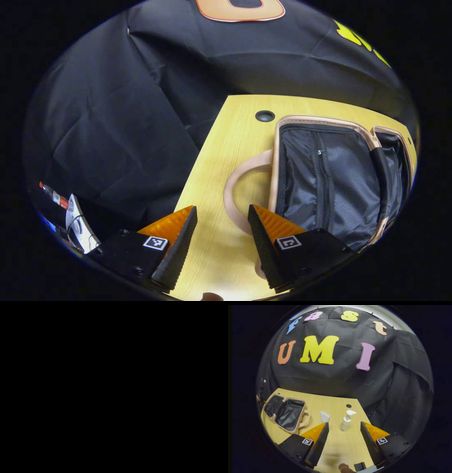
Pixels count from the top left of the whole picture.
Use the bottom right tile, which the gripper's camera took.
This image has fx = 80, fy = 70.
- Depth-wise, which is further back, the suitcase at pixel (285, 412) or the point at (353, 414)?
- The more distant is the suitcase at pixel (285, 412).
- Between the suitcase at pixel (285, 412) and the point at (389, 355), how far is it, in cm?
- roughly 118.4 centimeters
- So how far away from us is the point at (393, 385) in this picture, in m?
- I'd say 0.715 meters.
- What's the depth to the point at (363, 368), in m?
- It's roughly 0.639 meters from the lens.
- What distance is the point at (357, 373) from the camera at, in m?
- Close to 0.671 meters.
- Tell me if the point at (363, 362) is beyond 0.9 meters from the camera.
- No.
